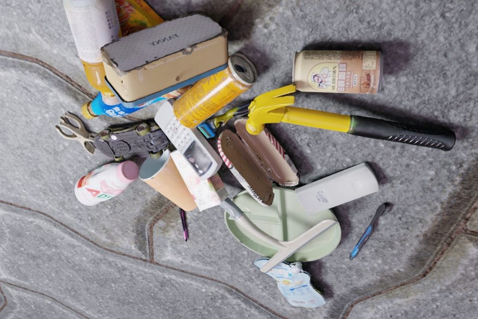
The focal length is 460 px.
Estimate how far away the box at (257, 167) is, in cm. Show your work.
Edges: (238, 119), (290, 186)
True size ≈ 14.5 cm
Apparent size = √((290 - 238)² + (186 - 119)²) = 85 px
Distance = focal length × true size / apparent size = 460 × 14.5 / 85 = 78.5 cm
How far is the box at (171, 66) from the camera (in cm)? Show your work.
Edges: (105, 81), (227, 31)
True size ≈ 18.2 cm
Apparent size = √((227 - 105)² + (81 - 31)²) = 132 px
Distance = focal length × true size / apparent size = 460 × 18.2 / 132 = 63.4 cm
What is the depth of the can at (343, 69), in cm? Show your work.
Edges: (292, 71), (382, 72)
True size ≈ 12.6 cm
Apparent size = √((382 - 292)² + (72 - 71)²) = 90 px
Distance = focal length × true size / apparent size = 460 × 12.6 / 90 = 64.4 cm
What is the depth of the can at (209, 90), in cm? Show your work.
Edges: (178, 120), (251, 62)
True size ≈ 14.8 cm
Apparent size = √((251 - 178)² + (120 - 62)²) = 93 px
Distance = focal length × true size / apparent size = 460 × 14.8 / 93 = 73.2 cm
